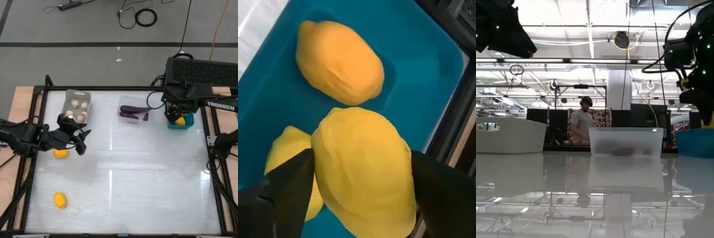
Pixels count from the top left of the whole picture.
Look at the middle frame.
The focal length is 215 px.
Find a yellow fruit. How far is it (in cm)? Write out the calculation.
Position in the image: (362, 168)
Endpoints: (316, 177), (411, 168)
Size in the image = sqrt((411 - 316)^2 + (177 - 168)^2) = 95 px
Real size: about 4.2 cm
Depth = focal length * real size / size in the image = 215 * 4.2 / 95 = 9.5 cm
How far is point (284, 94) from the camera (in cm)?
17.5
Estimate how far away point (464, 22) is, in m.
0.21
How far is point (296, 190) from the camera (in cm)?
7.4
